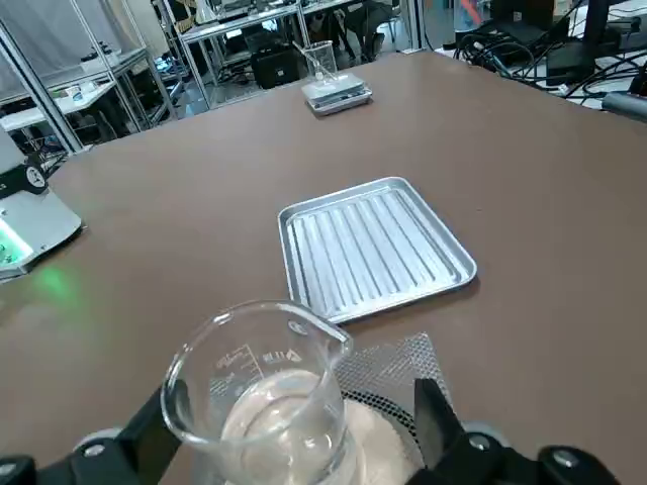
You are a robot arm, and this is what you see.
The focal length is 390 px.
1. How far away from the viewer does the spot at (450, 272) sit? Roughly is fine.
The spot at (450, 272) sits about 0.41 meters away.
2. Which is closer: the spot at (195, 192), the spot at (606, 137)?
The spot at (606, 137) is nearer the lens.
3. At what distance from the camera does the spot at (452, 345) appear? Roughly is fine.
It's roughly 0.35 meters from the lens.
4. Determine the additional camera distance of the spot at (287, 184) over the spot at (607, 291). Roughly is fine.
The spot at (287, 184) is 0.33 meters farther back.
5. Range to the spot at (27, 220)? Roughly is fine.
The spot at (27, 220) sits about 0.65 meters away.
